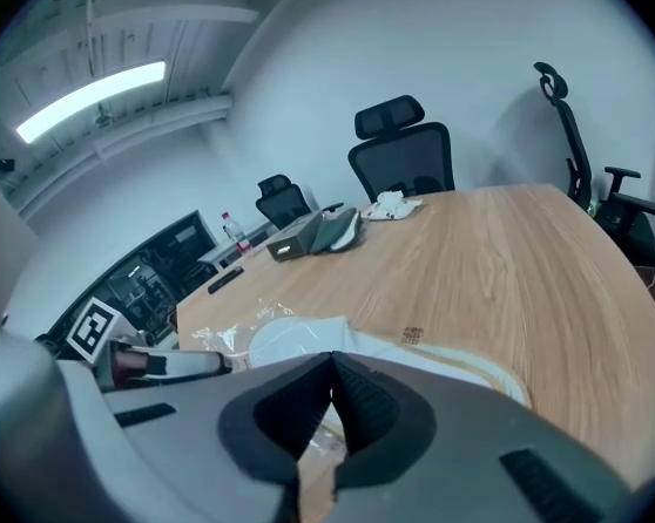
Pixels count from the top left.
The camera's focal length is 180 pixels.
How far away does the point at x=203, y=269 sit from the point where this was shot? (Unit: inches) Digits only. 72.2
Can you tell if the crinkled bag near x=236, y=323 is more than 6 inches away from the camera? Write 1 for yes and 0 for no. 1
Estimate depth: the point at x=243, y=154. (Unit: inches) Digits only. 82.2
The point at x=419, y=163 is how far from the camera? (Unit: inches) Digits only. 30.9
From the camera's point of view, is the point at x=402, y=211 or the point at x=202, y=126 farther away? point at x=202, y=126
